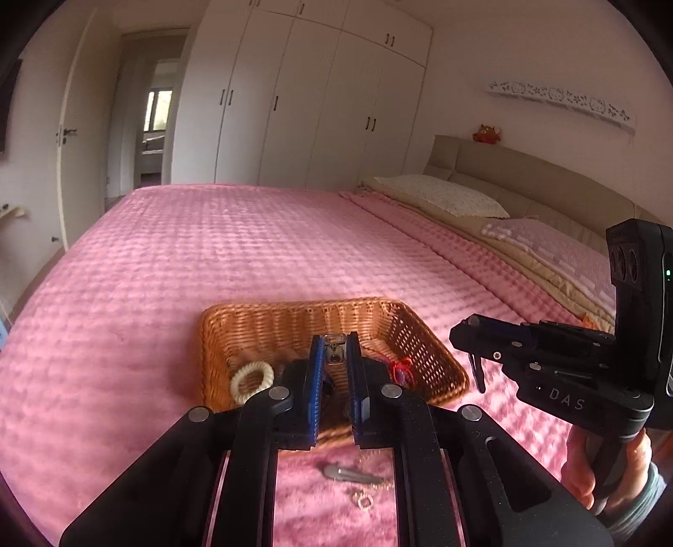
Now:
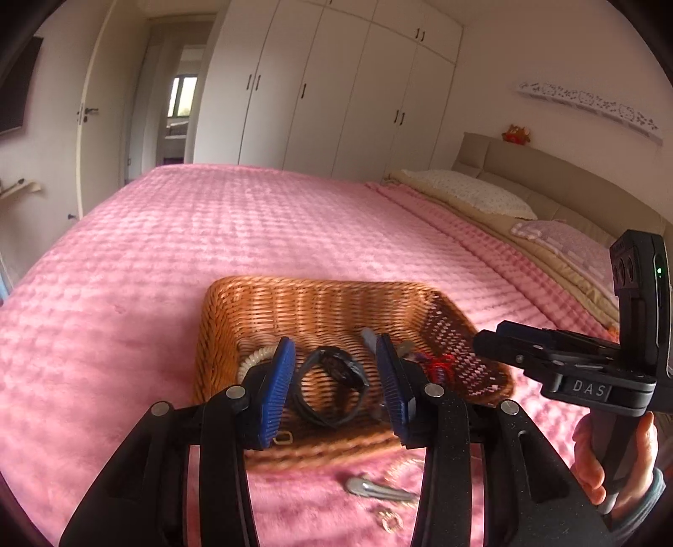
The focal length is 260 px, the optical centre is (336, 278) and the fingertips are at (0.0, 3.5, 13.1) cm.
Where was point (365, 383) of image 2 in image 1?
[333, 388]
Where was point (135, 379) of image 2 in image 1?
[143, 397]
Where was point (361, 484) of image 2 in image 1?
[337, 470]
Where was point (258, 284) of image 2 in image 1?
[240, 310]
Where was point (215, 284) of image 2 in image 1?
[205, 312]
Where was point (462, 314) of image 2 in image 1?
[423, 323]
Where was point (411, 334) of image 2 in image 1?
[377, 342]
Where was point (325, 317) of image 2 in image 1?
[300, 333]
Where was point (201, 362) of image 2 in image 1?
[201, 379]
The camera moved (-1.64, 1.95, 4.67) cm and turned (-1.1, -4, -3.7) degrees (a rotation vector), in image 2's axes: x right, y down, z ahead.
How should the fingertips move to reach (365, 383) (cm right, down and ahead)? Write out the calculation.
In image 1: (333, 388)
Lens distortion: too large to triangulate
Estimated depth ≈ 19.6 cm
Right of the camera ≈ 2.4 cm
Down from the camera ≈ 8.4 cm
Offset = (right, down, depth) − fingertips = (2.4, 8.4, 19.6) − (0.0, 3.5, 13.1) = (2.4, 4.9, 6.5) cm
Is that point where the fingertips would close? no
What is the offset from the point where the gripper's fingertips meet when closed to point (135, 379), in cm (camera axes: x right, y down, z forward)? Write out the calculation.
In image 1: (143, 397)
Lens distortion: too large to triangulate
Estimated depth ≈ 17.2 cm
Right of the camera ≈ -18.6 cm
Down from the camera ≈ 9.3 cm
Offset = (right, down, depth) − fingertips = (-18.6, 9.3, 17.2) − (0.0, 3.5, 13.1) = (-18.6, 5.8, 4.1) cm
Is that point where the fingertips would close? no
